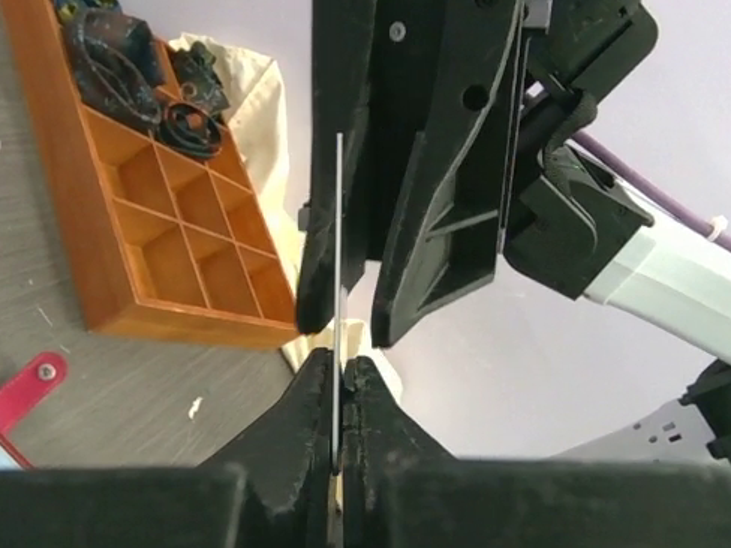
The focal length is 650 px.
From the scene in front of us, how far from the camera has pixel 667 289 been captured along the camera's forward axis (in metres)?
0.354

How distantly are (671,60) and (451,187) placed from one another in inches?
23.60

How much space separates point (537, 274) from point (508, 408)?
0.518 meters

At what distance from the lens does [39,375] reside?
368mm

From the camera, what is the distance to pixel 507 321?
784mm

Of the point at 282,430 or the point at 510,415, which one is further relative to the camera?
the point at 510,415

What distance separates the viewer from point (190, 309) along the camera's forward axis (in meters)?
0.500

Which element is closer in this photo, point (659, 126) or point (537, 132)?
point (537, 132)

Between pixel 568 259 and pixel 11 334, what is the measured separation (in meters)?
0.328

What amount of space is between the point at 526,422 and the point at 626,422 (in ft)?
0.382

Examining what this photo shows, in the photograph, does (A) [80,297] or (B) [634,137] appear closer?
(A) [80,297]

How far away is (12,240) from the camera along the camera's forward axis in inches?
16.95

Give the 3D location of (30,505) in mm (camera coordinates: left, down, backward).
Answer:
(17, 12, -33)

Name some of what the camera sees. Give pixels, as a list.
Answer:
- thin card (336, 276)

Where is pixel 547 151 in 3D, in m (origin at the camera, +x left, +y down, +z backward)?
(-0.084, -0.056, -0.302)

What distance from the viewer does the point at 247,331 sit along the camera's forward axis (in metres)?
0.591

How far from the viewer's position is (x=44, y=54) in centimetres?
51.4

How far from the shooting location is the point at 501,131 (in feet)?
0.673
